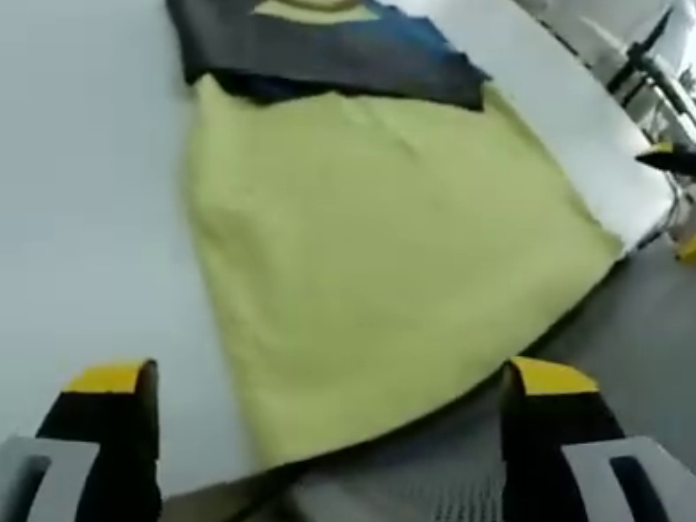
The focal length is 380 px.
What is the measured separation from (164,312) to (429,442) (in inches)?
5.64

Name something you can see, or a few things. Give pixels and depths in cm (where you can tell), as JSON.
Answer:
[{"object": "yellow T-shirt", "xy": [364, 234], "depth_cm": 21.9}, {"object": "grey mesh chair", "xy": [456, 517]}]

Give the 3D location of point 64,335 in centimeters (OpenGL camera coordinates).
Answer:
(-12.6, -4.0, -13.3)

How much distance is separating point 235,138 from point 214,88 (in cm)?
4.5

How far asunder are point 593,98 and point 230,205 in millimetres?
725

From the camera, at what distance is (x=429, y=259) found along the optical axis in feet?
0.75

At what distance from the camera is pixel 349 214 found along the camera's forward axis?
0.22 m

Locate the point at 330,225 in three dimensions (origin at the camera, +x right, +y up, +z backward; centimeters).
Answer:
(-1.0, 2.0, -21.3)

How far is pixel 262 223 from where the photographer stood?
0.20 m

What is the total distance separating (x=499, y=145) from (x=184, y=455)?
1.129 feet

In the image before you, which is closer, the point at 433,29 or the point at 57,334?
the point at 57,334

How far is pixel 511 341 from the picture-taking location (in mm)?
219

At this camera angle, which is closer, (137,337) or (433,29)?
(137,337)

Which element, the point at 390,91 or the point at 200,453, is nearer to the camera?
the point at 200,453

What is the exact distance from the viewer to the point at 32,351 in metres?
0.12

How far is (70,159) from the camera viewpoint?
0.17m

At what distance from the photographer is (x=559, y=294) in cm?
25.5

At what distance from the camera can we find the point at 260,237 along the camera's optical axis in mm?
192
